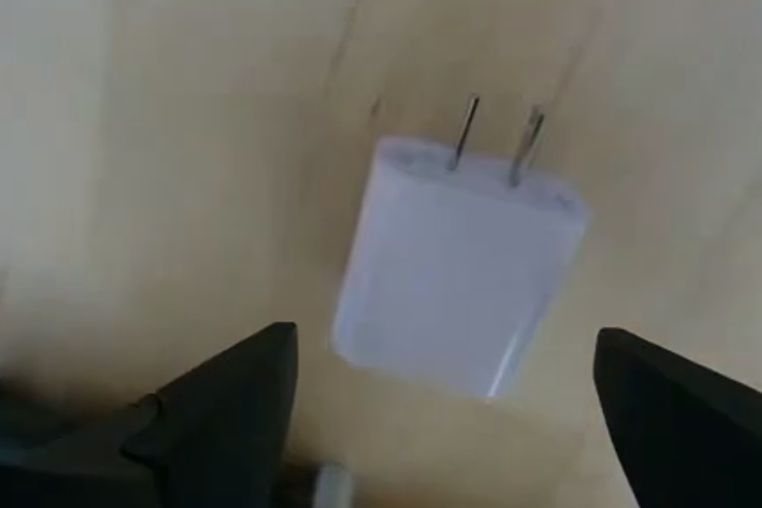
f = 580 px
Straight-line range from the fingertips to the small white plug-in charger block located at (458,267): 0.016 m.
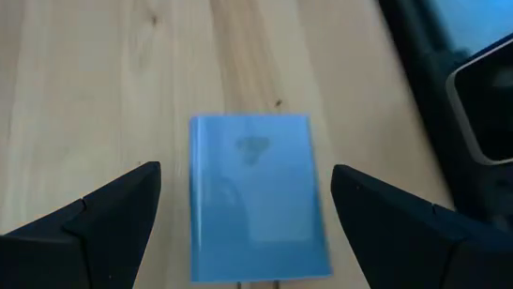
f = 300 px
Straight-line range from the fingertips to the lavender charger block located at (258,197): 0.010 m.
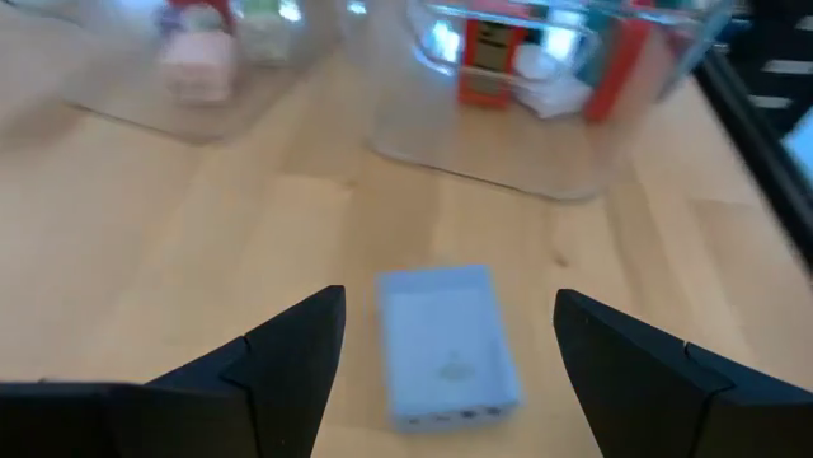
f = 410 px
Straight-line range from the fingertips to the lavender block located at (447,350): 0.046 m.
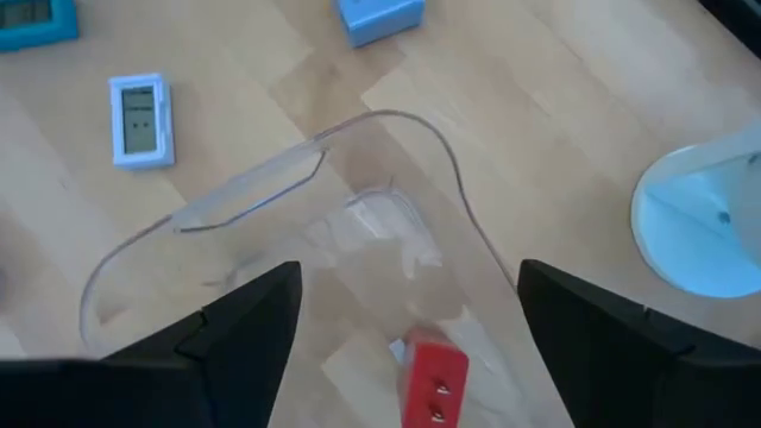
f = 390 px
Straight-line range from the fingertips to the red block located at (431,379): 0.111 m.
